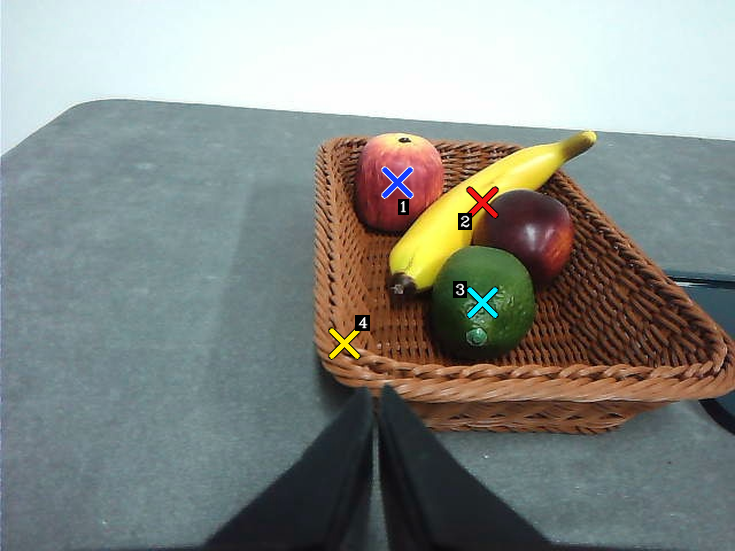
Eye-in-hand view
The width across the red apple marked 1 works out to 6.6 centimeters.
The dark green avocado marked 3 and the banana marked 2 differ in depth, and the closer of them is the dark green avocado.
